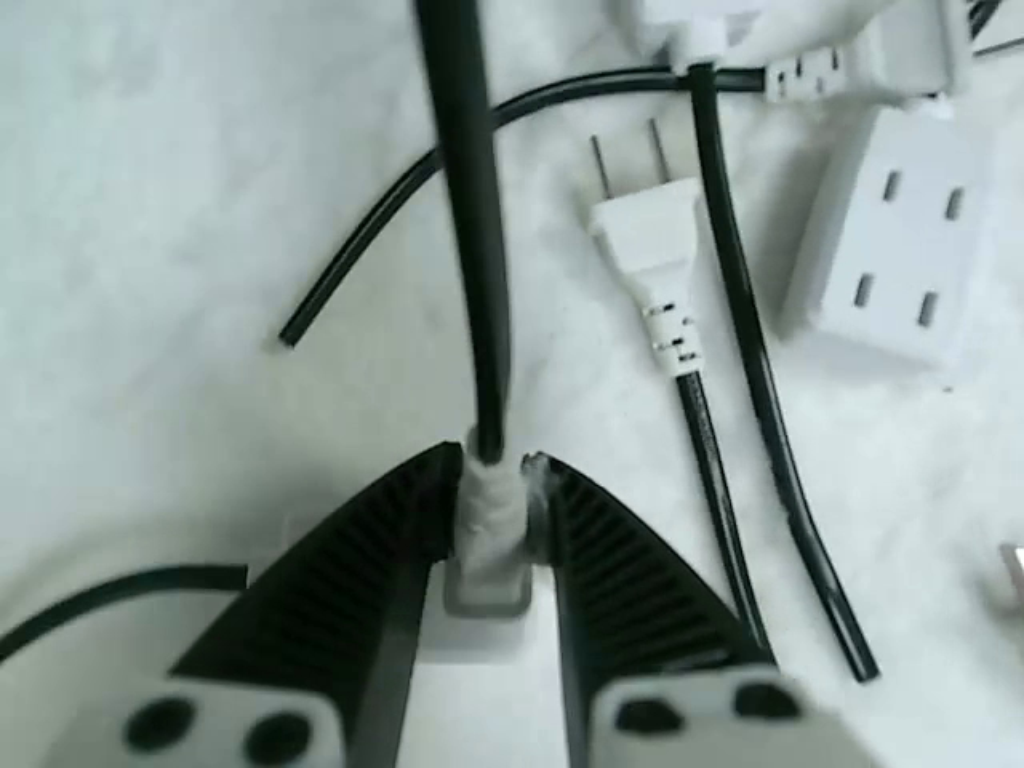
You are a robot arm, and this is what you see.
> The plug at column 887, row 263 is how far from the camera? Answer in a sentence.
The camera's distance to the plug at column 887, row 263 comes out to 139 mm.
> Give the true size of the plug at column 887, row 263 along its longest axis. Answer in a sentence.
The true length of the plug at column 887, row 263, not its pixel size, is 47 mm.
